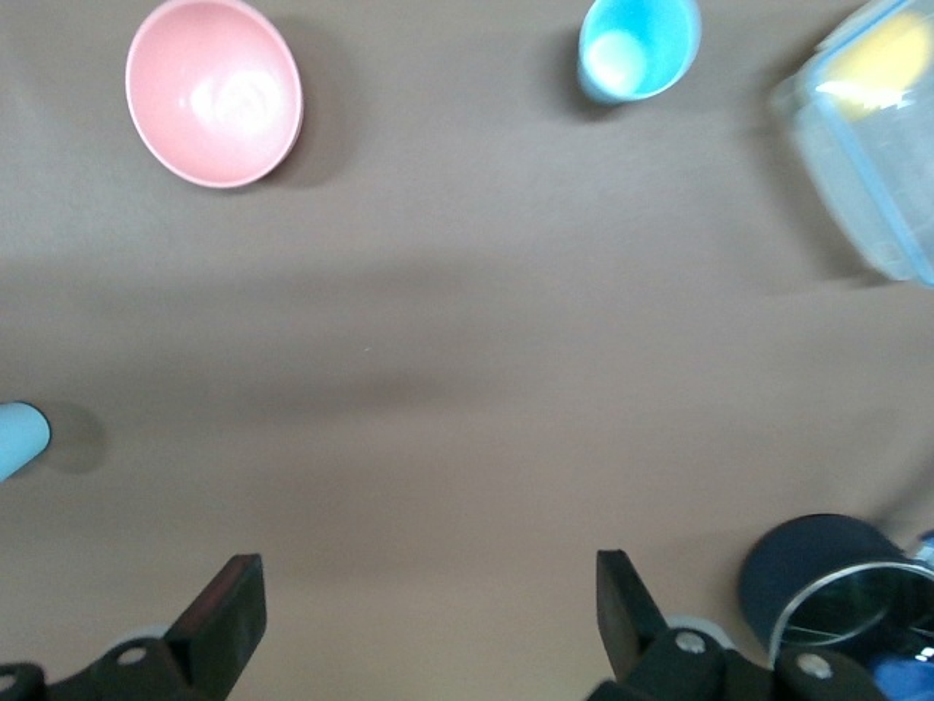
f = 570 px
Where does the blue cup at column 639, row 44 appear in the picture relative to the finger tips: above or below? Above.
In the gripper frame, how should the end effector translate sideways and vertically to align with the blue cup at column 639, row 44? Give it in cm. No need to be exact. Right by 15 centimeters, up by 27 centimeters.
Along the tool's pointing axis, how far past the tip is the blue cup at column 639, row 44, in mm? About 308 millimeters.
